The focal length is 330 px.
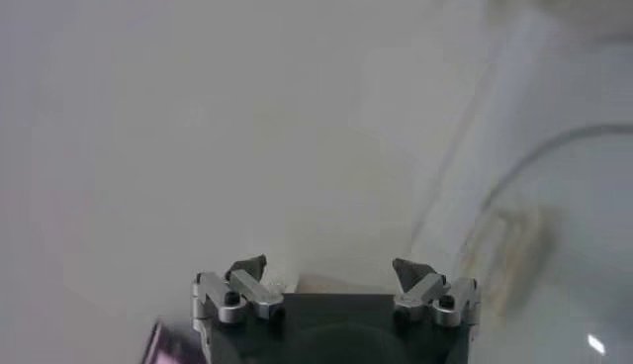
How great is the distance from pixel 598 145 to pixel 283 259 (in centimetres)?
57.2

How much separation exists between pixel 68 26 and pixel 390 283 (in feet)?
2.861

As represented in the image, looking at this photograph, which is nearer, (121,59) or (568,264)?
(568,264)

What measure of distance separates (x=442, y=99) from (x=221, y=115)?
448 mm

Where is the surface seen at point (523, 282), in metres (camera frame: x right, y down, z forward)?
(0.207, 0.099, 0.324)

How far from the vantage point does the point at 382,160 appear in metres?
0.661

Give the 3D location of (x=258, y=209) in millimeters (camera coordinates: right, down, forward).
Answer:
(-128, 55, 701)

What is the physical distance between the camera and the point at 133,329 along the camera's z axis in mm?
778

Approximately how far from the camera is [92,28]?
674 millimetres

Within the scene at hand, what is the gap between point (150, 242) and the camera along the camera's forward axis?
0.738 m

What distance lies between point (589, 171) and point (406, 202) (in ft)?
1.262

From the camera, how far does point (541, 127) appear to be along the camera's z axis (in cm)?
38.8

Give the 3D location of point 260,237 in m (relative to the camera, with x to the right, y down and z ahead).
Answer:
(-0.125, 0.118, 0.711)

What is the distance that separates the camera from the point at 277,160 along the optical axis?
682 mm

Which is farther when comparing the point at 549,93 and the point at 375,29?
the point at 375,29

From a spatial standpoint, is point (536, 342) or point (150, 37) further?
point (150, 37)

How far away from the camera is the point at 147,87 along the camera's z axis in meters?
0.682

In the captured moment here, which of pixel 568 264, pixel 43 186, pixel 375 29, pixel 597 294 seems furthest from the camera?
pixel 43 186

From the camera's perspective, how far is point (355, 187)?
26.58 inches

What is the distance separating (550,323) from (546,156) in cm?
18.0

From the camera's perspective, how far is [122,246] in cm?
74.7

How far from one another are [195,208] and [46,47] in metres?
0.463

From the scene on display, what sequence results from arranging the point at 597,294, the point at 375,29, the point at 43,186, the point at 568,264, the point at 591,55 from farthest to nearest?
the point at 43,186 > the point at 375,29 > the point at 591,55 > the point at 568,264 > the point at 597,294
